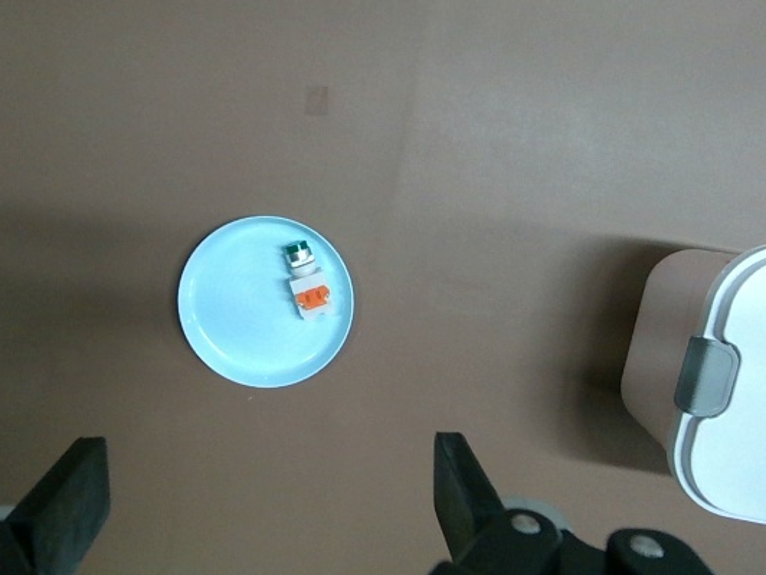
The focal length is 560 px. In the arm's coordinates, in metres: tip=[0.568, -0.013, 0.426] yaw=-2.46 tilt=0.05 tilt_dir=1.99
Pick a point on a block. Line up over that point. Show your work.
Block: at (308, 286)
Spot straight below the gripper: (306, 240)
Offset right in the picture ≈ 0.002 m
Offset up in the picture ≈ -0.044 m
Picture right, in the arm's axes = (cos(yaw), sin(yaw)) = (cos(-2.46), sin(-2.46)) = (-0.777, -0.630)
Picture up, in the arm's axes = (-sin(yaw), cos(yaw)) = (0.630, -0.777)
Move = offset right · picture right + offset up · picture up = 0.002 · (-0.777, -0.630) + (-0.044) · (0.630, -0.777) = (-0.029, 0.033) m
Goal = tip + move = (0.568, -0.013) + (-0.029, 0.033) = (0.539, 0.020) m
Distance to move = √((-0.029)² + 0.033²) = 0.044 m
Lined up already (within 0.02 m)? 0.044 ≥ 0.02, so no
